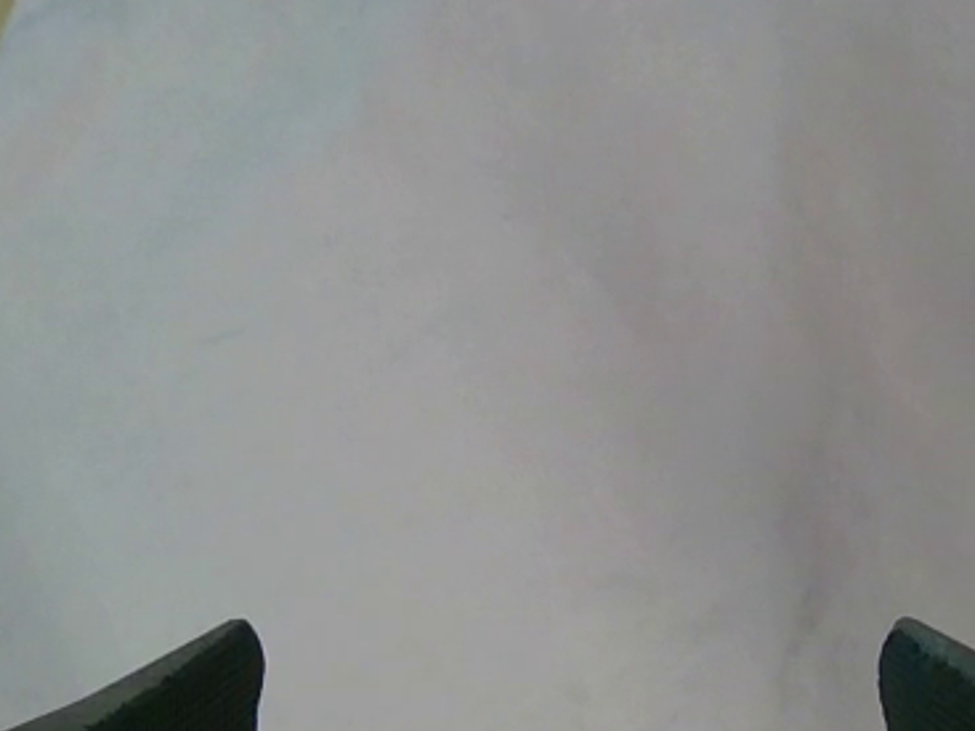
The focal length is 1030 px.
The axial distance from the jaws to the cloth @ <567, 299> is 154 millimeters.
